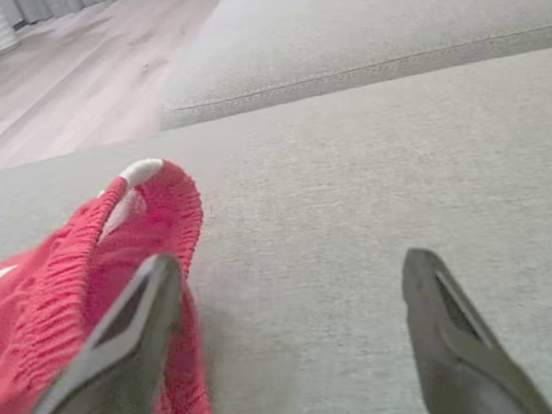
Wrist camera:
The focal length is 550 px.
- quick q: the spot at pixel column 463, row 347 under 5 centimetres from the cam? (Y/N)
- N
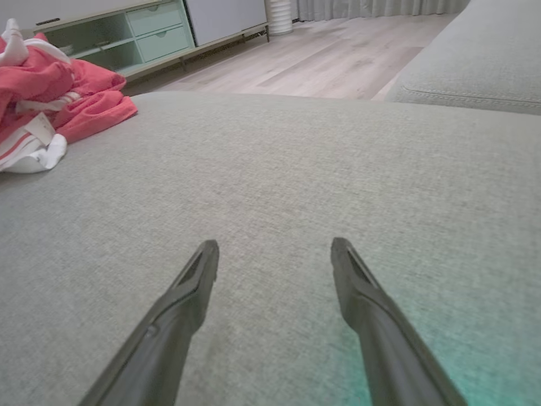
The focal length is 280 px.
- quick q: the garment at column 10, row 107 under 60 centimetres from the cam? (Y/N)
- Y
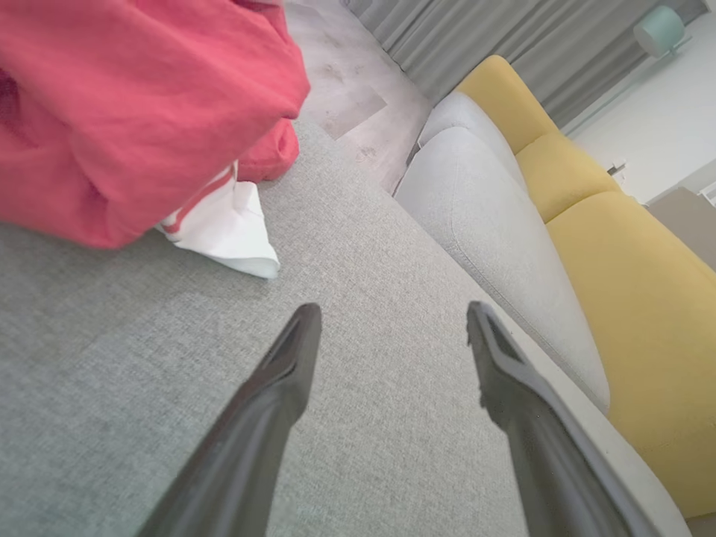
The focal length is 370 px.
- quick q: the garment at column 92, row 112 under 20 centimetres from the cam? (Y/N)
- Y
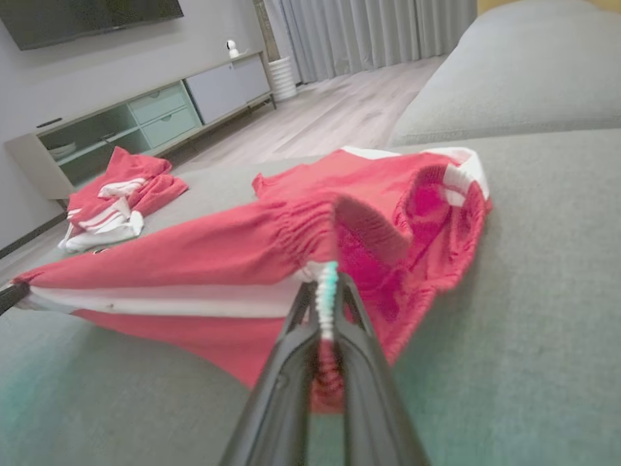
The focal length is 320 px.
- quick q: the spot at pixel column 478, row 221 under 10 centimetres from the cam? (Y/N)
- N
